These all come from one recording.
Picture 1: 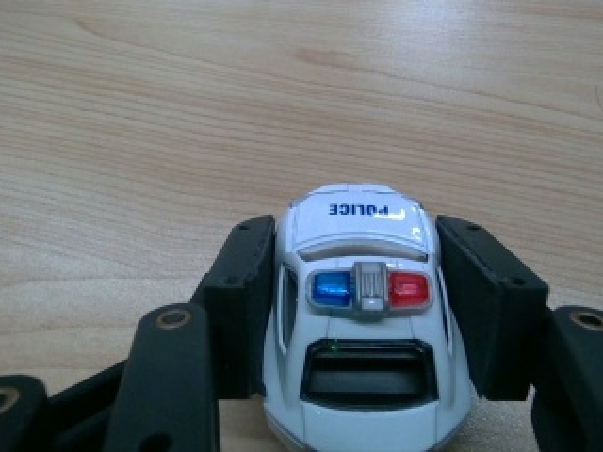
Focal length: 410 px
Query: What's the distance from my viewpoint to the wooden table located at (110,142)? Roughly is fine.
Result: 138 mm
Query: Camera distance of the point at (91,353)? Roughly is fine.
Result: 107 mm
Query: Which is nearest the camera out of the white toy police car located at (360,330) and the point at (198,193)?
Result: the white toy police car located at (360,330)
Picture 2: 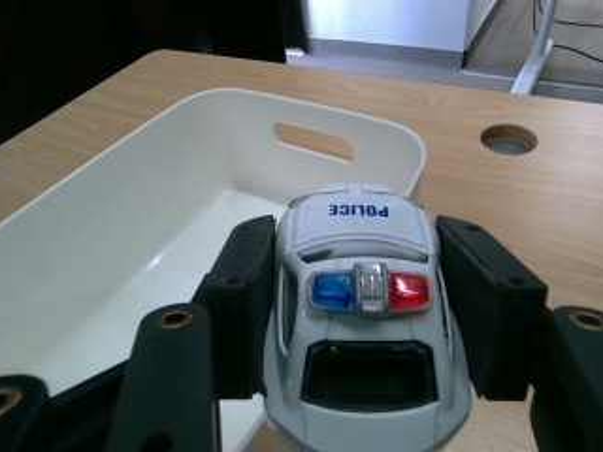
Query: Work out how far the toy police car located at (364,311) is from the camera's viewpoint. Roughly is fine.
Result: 75 mm
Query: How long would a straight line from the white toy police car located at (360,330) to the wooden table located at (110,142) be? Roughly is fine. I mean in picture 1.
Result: 115 mm
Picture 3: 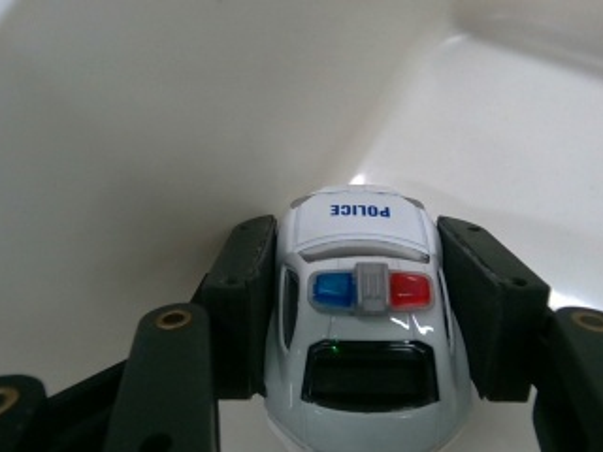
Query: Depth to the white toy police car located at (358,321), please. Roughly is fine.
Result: 78 mm
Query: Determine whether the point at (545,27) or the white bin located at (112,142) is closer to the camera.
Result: the white bin located at (112,142)
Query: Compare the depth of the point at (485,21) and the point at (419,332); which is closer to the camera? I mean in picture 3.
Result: the point at (419,332)
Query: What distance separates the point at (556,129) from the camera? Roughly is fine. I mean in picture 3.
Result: 116 mm
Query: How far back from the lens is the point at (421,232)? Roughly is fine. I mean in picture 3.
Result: 87 mm
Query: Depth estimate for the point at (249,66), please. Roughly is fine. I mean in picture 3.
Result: 81 mm
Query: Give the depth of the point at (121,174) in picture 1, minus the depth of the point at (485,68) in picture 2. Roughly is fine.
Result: -1510 mm
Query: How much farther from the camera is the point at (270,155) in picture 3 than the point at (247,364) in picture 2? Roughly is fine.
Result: 27 mm
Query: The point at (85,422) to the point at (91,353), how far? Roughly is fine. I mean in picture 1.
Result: 48 mm
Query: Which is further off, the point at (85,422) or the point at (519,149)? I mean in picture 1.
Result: the point at (519,149)
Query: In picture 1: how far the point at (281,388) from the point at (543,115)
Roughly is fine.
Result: 128 mm
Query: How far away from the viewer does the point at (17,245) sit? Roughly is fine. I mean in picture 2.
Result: 254 mm
